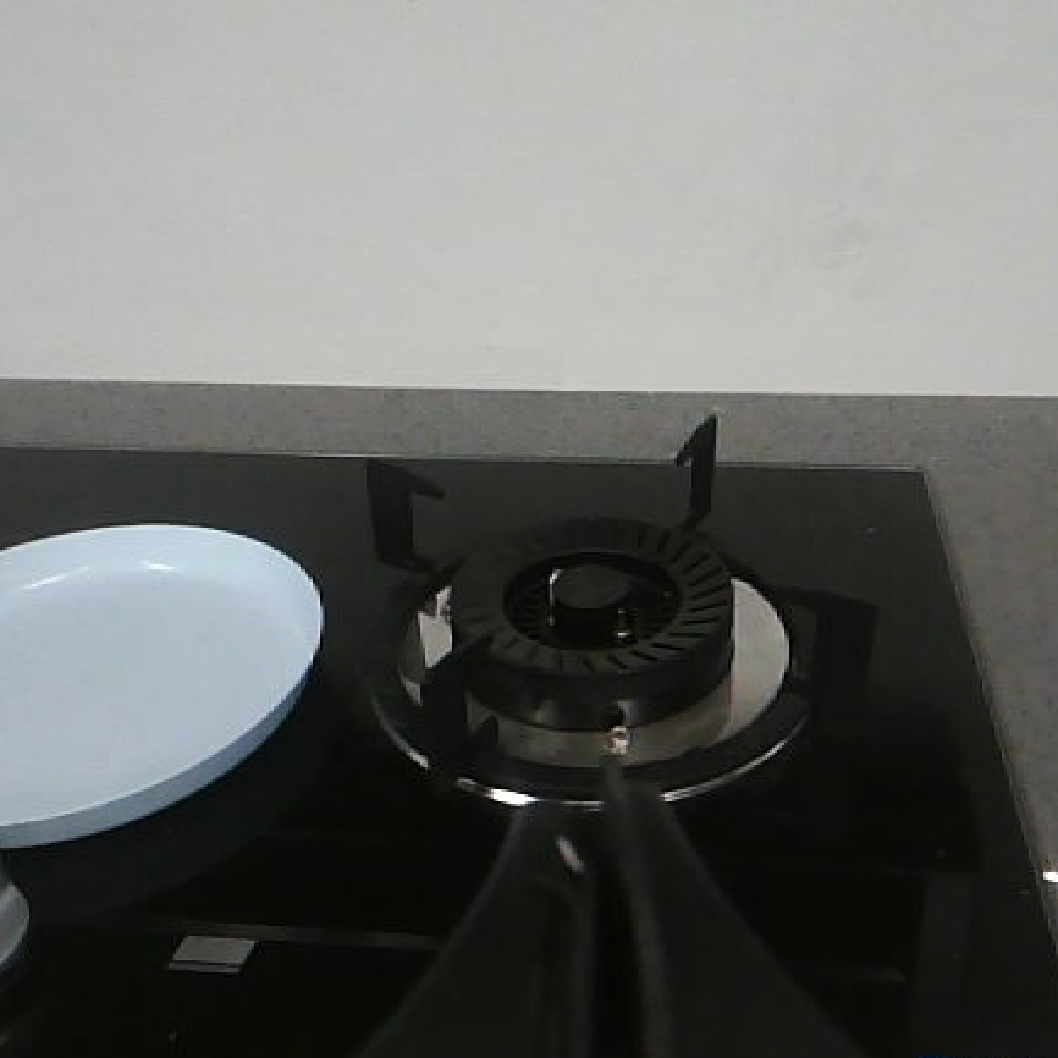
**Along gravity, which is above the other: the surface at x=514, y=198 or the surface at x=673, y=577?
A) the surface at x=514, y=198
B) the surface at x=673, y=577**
A) the surface at x=514, y=198

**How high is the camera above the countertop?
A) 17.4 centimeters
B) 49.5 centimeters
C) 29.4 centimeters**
C) 29.4 centimeters

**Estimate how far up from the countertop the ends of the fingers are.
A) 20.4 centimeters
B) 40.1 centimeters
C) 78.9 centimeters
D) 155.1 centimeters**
A) 20.4 centimeters

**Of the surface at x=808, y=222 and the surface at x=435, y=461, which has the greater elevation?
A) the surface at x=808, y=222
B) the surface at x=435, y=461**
A) the surface at x=808, y=222

